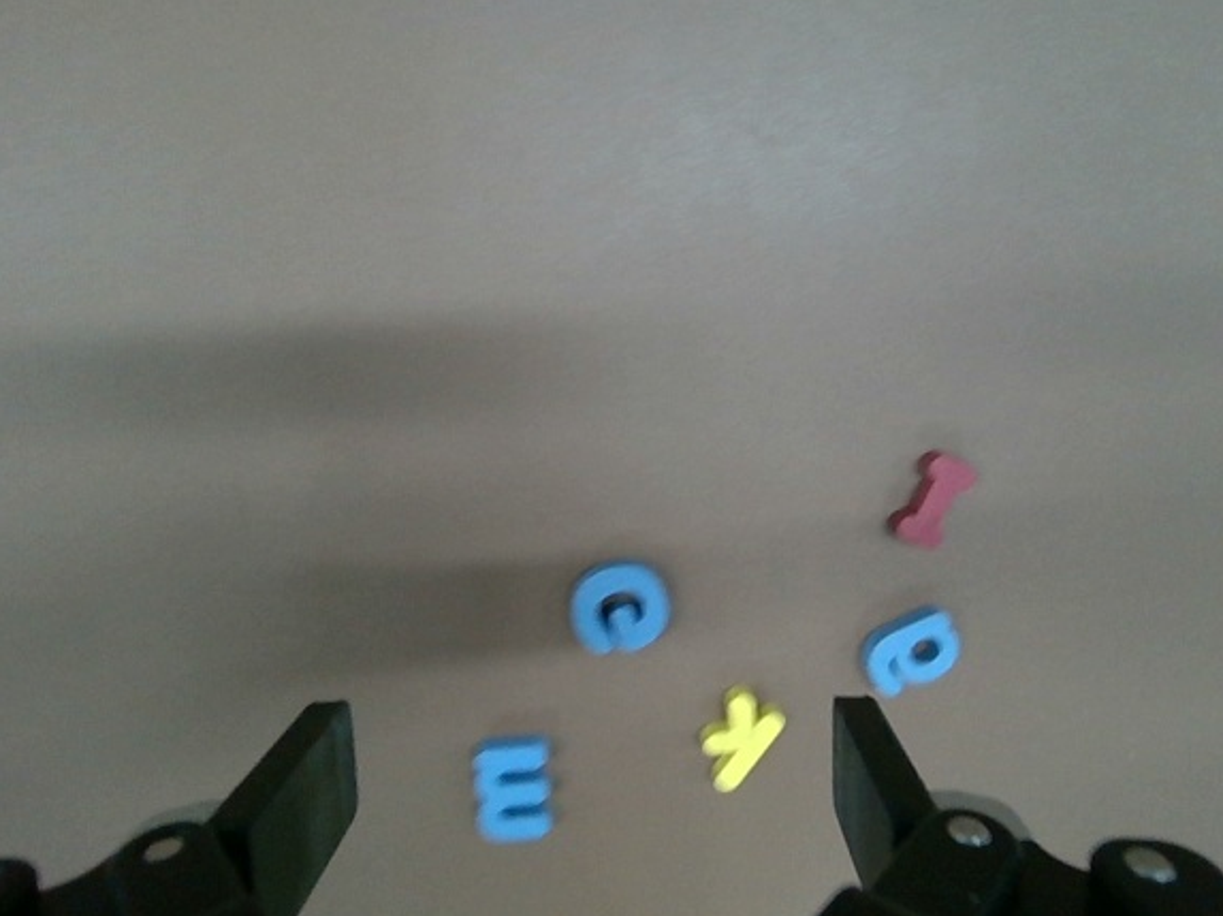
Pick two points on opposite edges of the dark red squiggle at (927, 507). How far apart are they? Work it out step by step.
Real size ≈ 3.3 cm
Edges: (909, 543), (953, 457)
Size in pixels = √((953 − 909)² + (543 − 457)²) = 97 px
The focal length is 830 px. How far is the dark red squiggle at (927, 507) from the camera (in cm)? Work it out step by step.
Distance = focal length × real size ÷ size in pixels = 830 × 3.3 ÷ 97 = 28.2 cm
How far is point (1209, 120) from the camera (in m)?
0.270
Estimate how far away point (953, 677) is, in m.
0.302
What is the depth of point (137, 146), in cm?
24.1
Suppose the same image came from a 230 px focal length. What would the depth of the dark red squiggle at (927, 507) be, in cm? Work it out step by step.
Distance = focal length × real size ÷ size in pixels = 230 × 3.3 ÷ 97 = 7.8 cm
